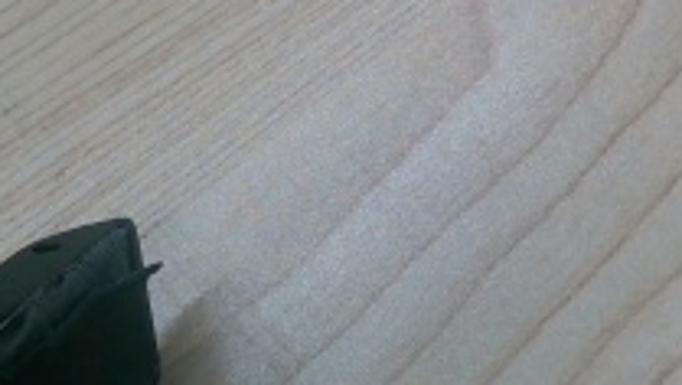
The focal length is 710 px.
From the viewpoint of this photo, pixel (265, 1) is 12.7 centimetres away.
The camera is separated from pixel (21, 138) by 12.0 centimetres.
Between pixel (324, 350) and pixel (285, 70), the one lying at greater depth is pixel (285, 70).
